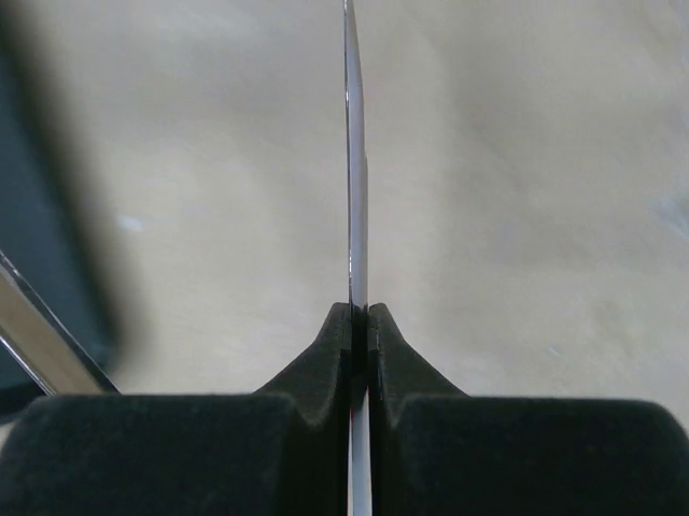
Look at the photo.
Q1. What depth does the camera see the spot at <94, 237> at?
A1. The spot at <94, 237> sits about 25.0 cm away.

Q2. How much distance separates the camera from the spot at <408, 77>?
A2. Depth: 20.8 cm.

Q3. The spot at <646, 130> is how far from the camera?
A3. Approximately 19.5 cm.

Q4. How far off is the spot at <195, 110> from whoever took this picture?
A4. I'd say 22.8 cm.

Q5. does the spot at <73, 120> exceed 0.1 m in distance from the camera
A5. Yep.

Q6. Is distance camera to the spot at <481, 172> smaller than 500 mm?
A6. Yep.

